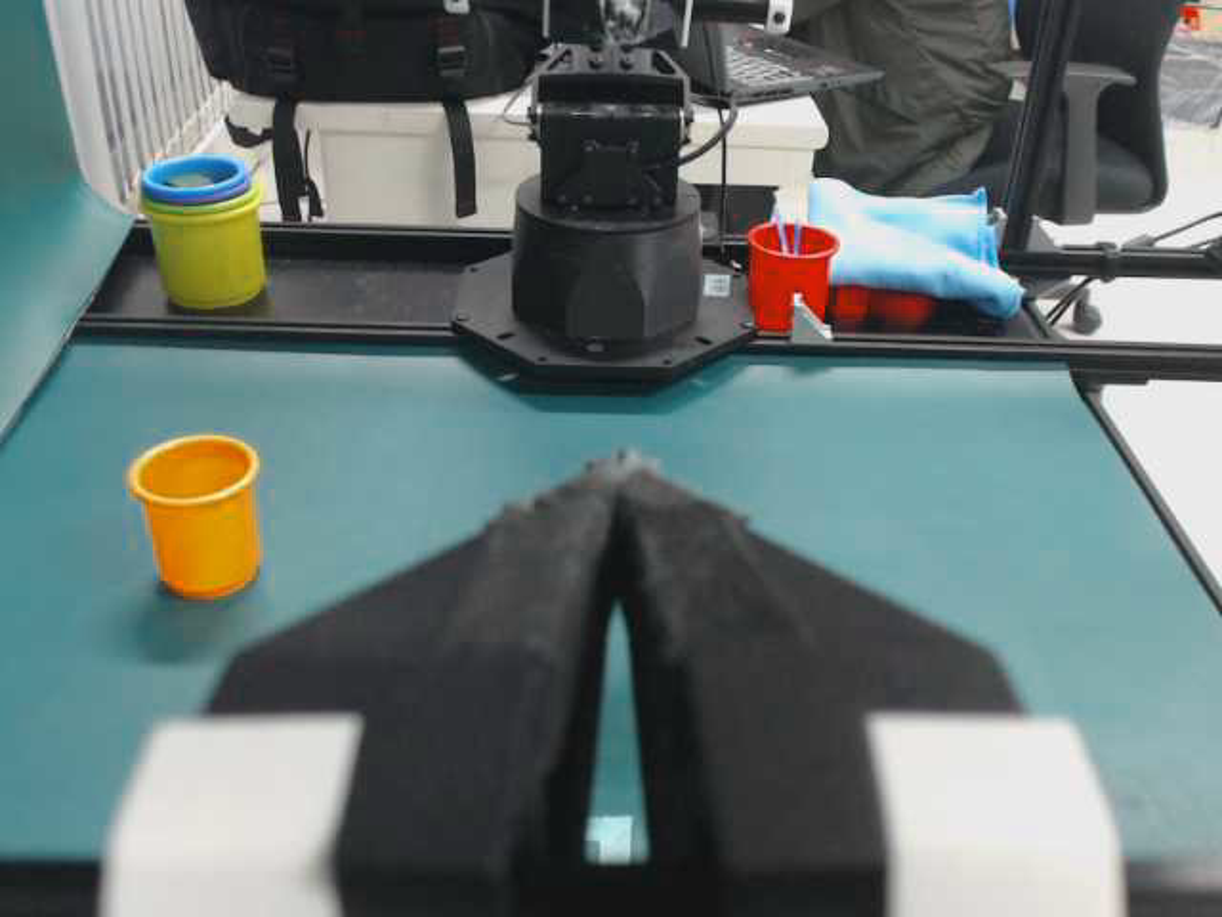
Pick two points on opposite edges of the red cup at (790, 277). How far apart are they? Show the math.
Physical span: about 5.5 cm
Opposite edges: (749, 277), (829, 277)
Span in the image = 829 - 749 = 80 px
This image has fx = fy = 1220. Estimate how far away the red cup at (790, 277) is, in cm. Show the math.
Depth = focal length * physical span / span in the image = 1220 * 5.5 / 80 = 83.9 cm
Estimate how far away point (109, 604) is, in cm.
59.3
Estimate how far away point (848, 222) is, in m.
0.925
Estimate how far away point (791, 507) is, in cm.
67.9
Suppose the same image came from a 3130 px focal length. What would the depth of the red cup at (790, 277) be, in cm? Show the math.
Depth = focal length * physical span / span in the image = 3130 * 5.5 / 80 = 215.2 cm
